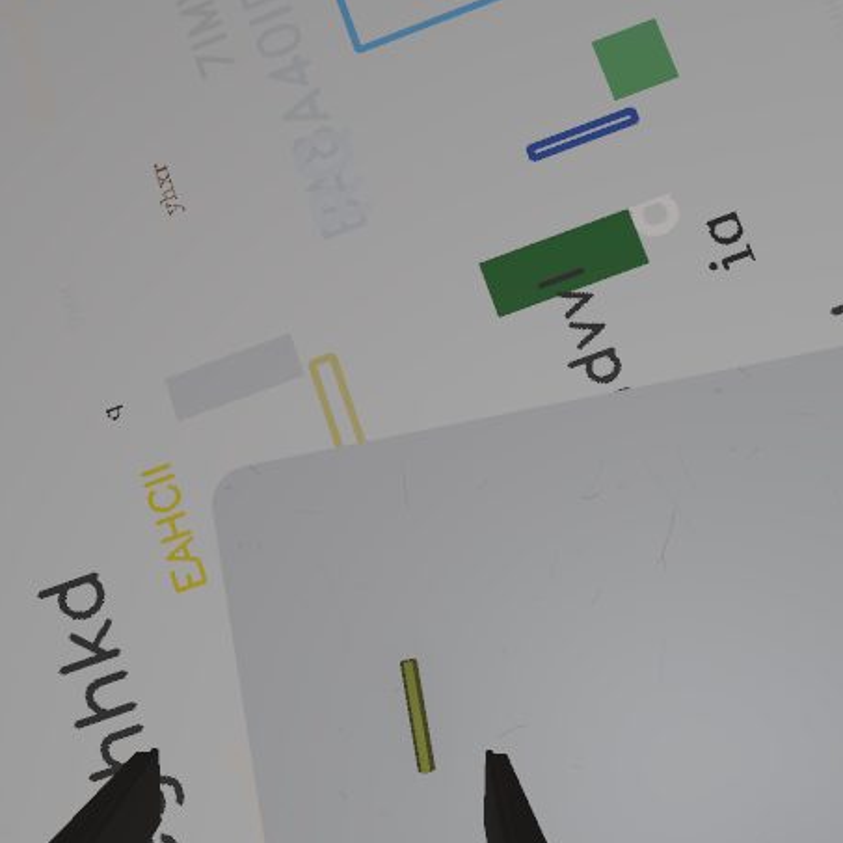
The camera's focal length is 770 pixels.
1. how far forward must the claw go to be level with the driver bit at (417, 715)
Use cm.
It's 8.1 cm.
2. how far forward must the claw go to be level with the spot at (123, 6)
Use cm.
15.7 cm.
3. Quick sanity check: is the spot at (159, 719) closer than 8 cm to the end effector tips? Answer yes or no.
no
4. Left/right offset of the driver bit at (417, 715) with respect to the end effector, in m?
Close to 0.020 m right.
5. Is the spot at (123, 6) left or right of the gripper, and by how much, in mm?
Looks like 87 mm left.
